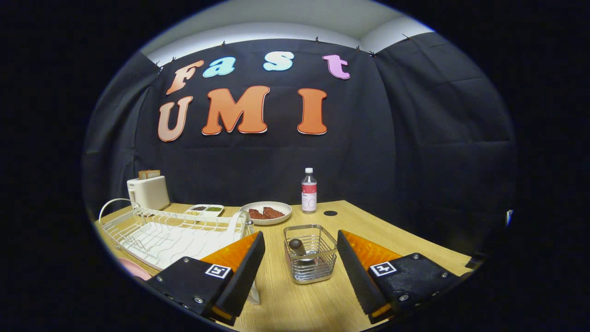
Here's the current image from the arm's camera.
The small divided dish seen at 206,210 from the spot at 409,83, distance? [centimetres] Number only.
128.0

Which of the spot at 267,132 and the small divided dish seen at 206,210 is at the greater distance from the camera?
spot at 267,132

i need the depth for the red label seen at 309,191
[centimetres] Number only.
53.7

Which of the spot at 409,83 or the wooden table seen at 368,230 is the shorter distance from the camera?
wooden table seen at 368,230

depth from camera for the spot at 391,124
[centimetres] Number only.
73.3

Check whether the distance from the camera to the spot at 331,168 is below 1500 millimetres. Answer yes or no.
yes

